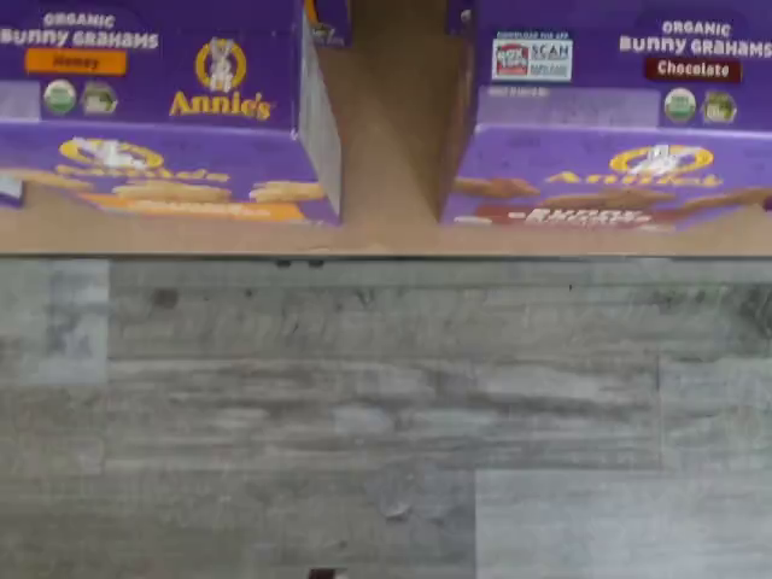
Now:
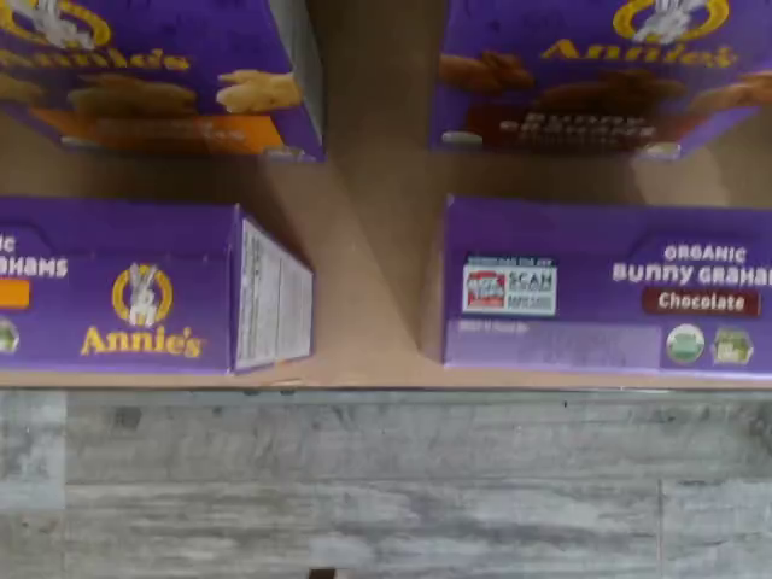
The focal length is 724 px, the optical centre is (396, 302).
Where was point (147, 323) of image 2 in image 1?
[225, 89]
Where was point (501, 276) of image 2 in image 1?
[524, 48]
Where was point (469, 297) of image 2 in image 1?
[498, 66]
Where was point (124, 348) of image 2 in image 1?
[206, 109]
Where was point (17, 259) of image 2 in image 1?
[116, 34]
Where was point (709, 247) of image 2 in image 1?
[700, 23]
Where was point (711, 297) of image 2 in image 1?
[701, 65]
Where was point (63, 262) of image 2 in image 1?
[154, 36]
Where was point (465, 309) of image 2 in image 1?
[494, 76]
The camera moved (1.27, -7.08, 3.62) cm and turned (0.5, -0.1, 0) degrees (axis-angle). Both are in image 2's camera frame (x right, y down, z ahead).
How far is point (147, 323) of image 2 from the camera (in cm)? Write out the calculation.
Match in image 1: (225, 89)
Lens distortion: small
Corrected for the turn = (225, 89) rotated by (-0.5, 0.1, 0) degrees = (227, 96)
Parallax in y = 96 − 323 = -227 px
Pixels from centre = 96 − 302 = -206 px
Depth = (focal length × move down − pixels from centre × move ahead) / parallax = (724 × (-7.08) − (-206) × 3.62) / (-227) = (-5125.92 − (-745.72)) / (-227) = -4380.2 / (-227) = 19.3 cm
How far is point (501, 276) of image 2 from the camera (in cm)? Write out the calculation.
Match in image 1: (524, 48)
Lens distortion: small
Corrected for the turn = (524, 48) rotated by (-0.5, 0.1, 0) degrees = (525, 55)
Parallax in y = 55 − 276 = -221 px
Pixels from centre = 55 − 302 = -247 px
Depth = (focal length × move down − pixels from centre × move ahead) / parallax = (724 × (-7.08) − (-247) × 3.62) / (-221) = (-5125.92 − (-894.14)) / (-221) = -4231.78 / (-221) = 19.1 cm
